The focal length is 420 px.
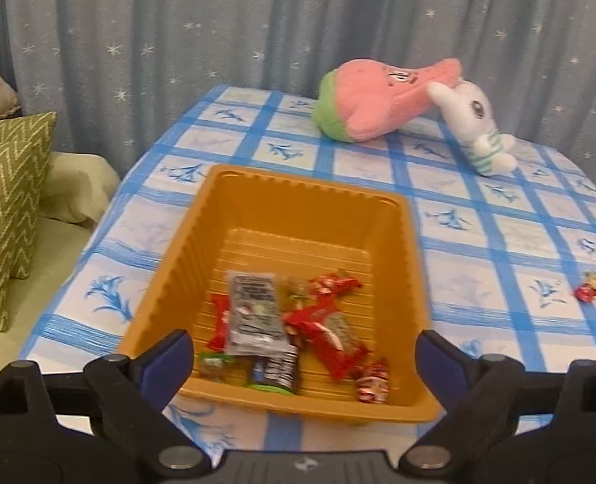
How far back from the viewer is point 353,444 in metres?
0.291

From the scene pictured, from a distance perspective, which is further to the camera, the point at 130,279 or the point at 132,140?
the point at 132,140

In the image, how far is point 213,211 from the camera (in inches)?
16.51

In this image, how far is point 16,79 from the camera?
873mm

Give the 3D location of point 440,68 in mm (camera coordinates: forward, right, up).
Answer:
(606, 226, 275)

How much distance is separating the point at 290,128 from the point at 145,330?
0.500 meters

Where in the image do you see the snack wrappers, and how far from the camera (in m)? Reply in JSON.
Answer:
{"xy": [254, 314], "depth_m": 0.321}

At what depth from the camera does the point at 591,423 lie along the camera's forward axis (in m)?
0.059

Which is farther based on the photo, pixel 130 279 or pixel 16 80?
pixel 16 80

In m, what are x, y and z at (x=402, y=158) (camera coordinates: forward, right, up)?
(0.667, 0.170, 0.136)

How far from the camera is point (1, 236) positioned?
2.225 ft

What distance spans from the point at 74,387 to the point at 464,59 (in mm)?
908

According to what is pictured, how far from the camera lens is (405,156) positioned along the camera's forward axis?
67.4 centimetres

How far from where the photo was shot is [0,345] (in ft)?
2.111

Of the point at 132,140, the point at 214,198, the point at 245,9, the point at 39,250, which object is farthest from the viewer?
the point at 132,140

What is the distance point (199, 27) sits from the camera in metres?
0.811

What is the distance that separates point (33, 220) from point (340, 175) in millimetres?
697

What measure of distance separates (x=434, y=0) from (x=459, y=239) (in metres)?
0.492
